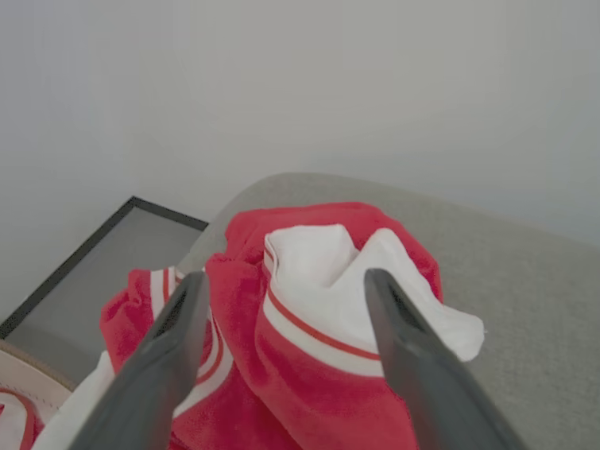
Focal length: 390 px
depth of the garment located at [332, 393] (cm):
17.6
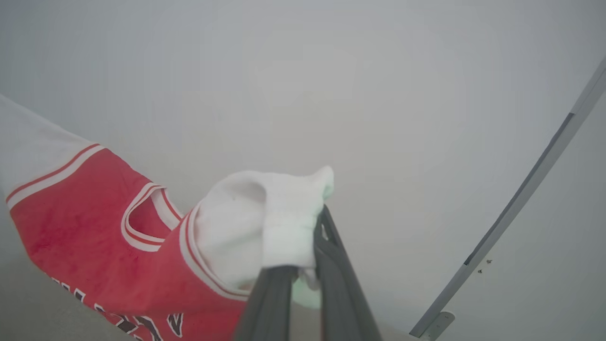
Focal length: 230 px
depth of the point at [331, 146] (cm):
50.7
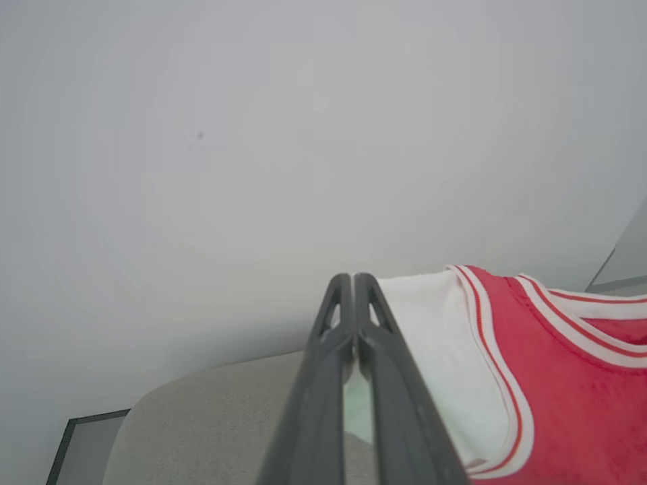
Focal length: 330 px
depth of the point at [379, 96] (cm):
39.9
